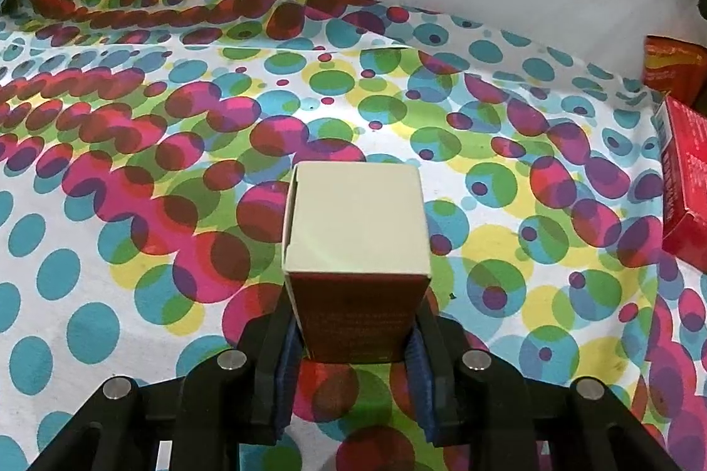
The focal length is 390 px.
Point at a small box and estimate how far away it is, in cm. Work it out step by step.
Pixel: (356, 246)
Opposite edges: (282, 263), (430, 263)
Size in pixels = 430 - 282 = 148 px
Physical size ≈ 2.8 cm
Distance = focal length * physical size / size in pixels = 390 * 2.8 / 148 = 7.4 cm
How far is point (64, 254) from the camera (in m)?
0.129
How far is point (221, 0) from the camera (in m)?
0.260
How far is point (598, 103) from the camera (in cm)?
21.1
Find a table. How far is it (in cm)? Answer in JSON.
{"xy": [40, 296], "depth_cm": 11.6}
